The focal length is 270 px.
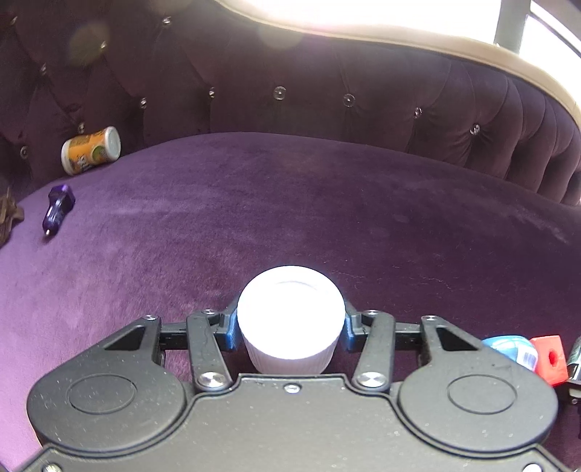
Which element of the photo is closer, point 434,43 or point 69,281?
point 69,281

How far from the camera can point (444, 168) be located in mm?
311

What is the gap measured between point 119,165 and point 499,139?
0.537 m

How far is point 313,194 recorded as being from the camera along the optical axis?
238 mm

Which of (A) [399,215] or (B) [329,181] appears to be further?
(B) [329,181]

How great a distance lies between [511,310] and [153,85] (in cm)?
47.7

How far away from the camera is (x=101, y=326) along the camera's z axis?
0.132m

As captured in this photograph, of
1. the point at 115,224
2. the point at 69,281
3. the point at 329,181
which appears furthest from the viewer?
the point at 329,181

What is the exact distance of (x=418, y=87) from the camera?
30.3 centimetres

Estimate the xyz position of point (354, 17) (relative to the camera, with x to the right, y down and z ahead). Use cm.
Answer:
(8.6, -31.2, 28.4)

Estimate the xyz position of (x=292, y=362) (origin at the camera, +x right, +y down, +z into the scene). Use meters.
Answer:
(0.000, 0.047, 0.095)

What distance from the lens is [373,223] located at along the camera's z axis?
0.217m

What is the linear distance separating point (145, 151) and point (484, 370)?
37.5 cm

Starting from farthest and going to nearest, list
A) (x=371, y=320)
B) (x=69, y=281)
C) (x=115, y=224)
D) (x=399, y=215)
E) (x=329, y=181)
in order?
(x=329, y=181), (x=399, y=215), (x=115, y=224), (x=69, y=281), (x=371, y=320)

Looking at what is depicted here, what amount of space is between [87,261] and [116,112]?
0.824ft

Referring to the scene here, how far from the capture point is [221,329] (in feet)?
0.330

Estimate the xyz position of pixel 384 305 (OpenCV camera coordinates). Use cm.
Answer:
(5.9, 4.3, 16.3)

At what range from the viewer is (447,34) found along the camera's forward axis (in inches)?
10.70

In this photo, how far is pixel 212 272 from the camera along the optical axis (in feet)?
0.562

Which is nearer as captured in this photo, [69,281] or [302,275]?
[302,275]

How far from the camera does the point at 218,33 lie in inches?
10.97

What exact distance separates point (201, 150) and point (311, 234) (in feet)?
0.583

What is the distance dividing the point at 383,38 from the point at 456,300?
0.346 m
